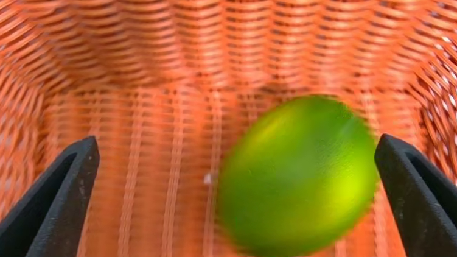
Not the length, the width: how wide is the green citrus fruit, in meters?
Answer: 0.090
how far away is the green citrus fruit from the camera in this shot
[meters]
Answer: 0.188
